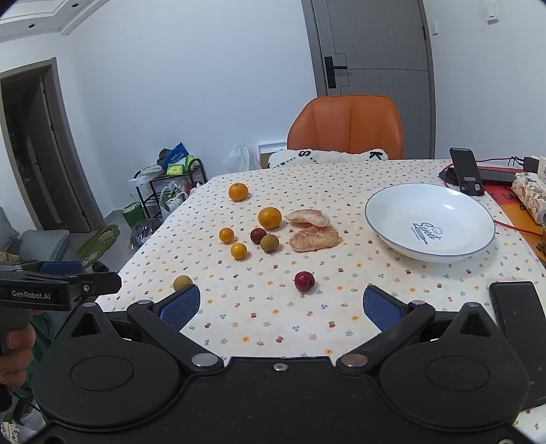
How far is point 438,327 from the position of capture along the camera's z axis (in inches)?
2.94

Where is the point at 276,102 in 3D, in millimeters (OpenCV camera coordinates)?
(-27, -894, 1710)

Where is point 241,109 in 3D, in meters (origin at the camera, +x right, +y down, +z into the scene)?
(-0.292, -0.875, 1.765)

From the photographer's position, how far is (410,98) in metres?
1.50

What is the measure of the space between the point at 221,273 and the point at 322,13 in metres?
1.82

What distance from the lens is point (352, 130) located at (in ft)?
3.03

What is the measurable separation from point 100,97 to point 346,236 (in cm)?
264.0

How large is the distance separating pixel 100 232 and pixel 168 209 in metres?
1.29

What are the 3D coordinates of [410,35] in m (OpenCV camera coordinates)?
(0.910, -1.338, 1.241)

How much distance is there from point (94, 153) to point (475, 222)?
3.03 m

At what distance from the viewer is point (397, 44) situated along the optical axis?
1304mm

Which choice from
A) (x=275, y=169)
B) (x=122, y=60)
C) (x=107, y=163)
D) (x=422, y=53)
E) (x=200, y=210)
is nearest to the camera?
(x=200, y=210)

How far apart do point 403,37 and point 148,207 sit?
2.56 m

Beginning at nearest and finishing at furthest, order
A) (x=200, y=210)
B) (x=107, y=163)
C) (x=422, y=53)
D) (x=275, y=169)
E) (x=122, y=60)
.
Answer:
(x=200, y=210), (x=275, y=169), (x=422, y=53), (x=122, y=60), (x=107, y=163)

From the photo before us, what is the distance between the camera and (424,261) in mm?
276

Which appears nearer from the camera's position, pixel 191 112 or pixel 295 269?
pixel 295 269

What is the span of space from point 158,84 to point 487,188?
87.76 inches

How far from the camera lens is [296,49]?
57.76 inches

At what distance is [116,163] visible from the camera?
2155 millimetres

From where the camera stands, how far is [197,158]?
202.4cm

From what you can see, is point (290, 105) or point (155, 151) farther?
point (155, 151)

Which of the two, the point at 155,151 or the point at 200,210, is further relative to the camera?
the point at 155,151

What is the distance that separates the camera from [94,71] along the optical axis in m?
1.62
